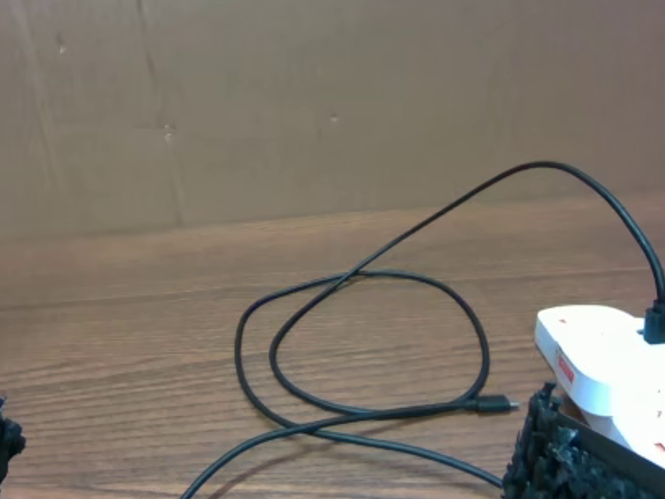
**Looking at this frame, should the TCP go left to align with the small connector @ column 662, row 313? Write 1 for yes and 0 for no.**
0

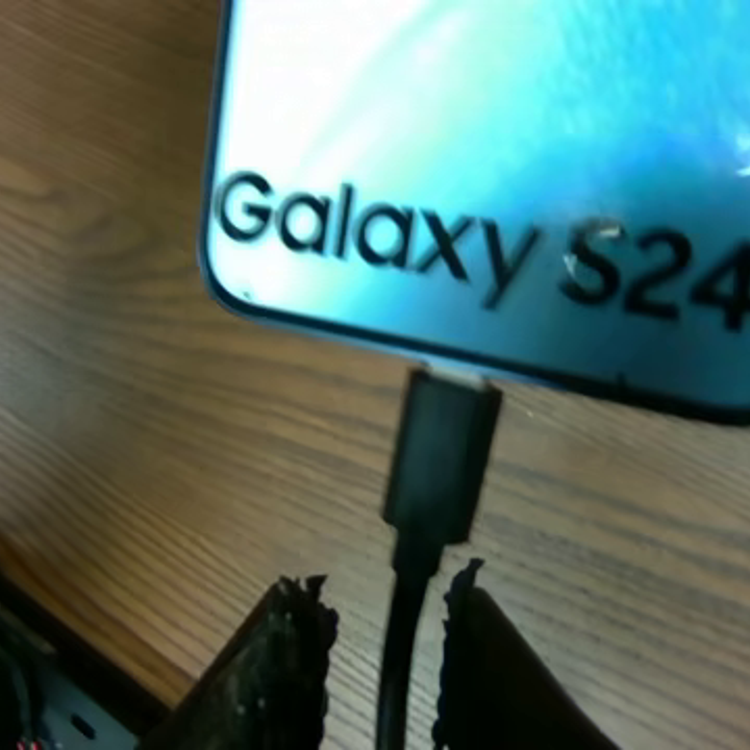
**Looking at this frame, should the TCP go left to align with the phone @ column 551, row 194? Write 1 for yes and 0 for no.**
0

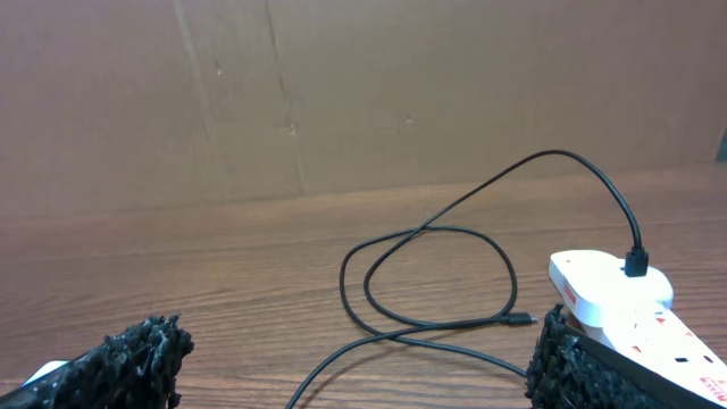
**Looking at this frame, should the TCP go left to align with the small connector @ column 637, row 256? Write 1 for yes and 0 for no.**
0

